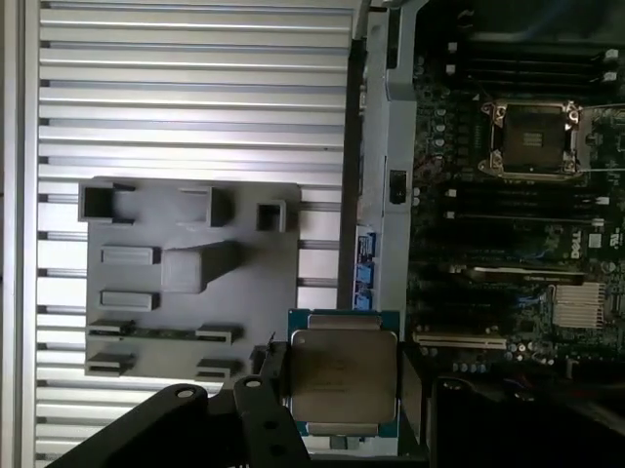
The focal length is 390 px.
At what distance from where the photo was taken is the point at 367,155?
308 mm

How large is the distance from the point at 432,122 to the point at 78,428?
488 mm

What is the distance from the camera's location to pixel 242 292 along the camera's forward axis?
0.397 meters

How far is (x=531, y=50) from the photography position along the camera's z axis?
367mm

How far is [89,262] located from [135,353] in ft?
0.347

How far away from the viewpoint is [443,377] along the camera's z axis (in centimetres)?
11.6

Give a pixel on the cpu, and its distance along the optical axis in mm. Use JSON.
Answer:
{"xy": [342, 374], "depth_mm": 155}

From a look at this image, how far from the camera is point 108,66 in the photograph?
0.396 m

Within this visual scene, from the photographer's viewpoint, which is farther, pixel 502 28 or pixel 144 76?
pixel 144 76

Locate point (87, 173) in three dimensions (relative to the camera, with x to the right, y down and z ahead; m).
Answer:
(-0.237, -0.069, 0.401)

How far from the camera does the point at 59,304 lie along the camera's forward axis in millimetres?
407

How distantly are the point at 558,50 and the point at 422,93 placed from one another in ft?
0.445

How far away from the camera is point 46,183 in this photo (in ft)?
1.317

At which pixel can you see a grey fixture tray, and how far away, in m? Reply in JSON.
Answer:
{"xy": [264, 323], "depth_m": 0.398}

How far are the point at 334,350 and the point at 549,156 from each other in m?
0.331

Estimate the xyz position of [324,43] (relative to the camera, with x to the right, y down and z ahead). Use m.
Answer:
(0.011, -0.199, 0.390)

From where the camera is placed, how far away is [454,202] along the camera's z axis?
14.26 inches

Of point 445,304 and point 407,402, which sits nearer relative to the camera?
point 407,402

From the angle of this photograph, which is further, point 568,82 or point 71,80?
point 71,80
